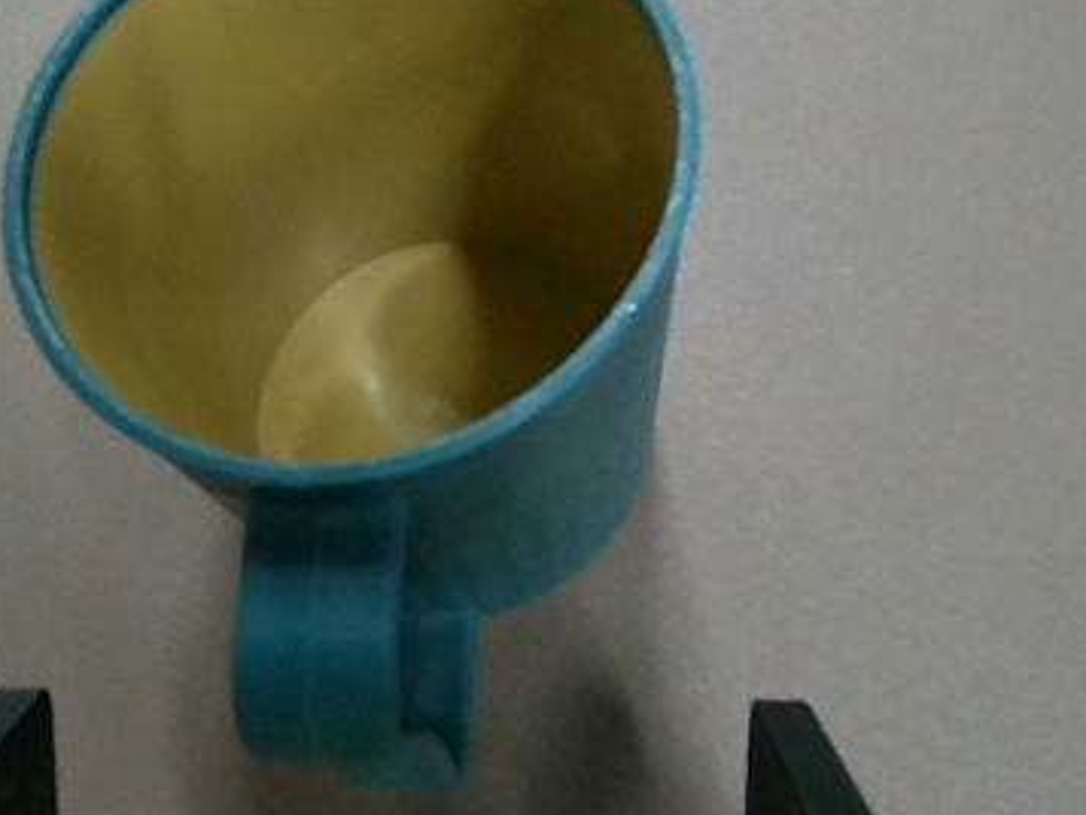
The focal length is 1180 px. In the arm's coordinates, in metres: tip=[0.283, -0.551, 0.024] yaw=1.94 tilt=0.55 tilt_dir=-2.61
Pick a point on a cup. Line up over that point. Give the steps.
Cup: pixel (357, 153)
Where the gripper would land: (403, 762)
Gap right in the picture ≈ -0.008 m
Gap up in the picture ≈ 0.098 m
Picture right, in the arm's axes = (cos(yaw), sin(yaw)) = (cos(1.94), sin(1.94)) = (-0.361, 0.933)
Picture up, in the arm's axes = (-sin(yaw), cos(yaw)) = (-0.933, -0.361)
Move = gap right * picture right + gap up * picture up = -0.008 * (-0.361, 0.933) + 0.098 * (-0.933, -0.361) = (-0.089, -0.043) m
New position = tip + move = (0.283, -0.551) + (-0.089, -0.043) = (0.194, -0.594) m
Distance to move = sqrt((-0.089)^2 + (-0.043)^2) = 0.099 m
Lined up to begin with (within 0.02 m)? 0.099 >= 0.02, so no
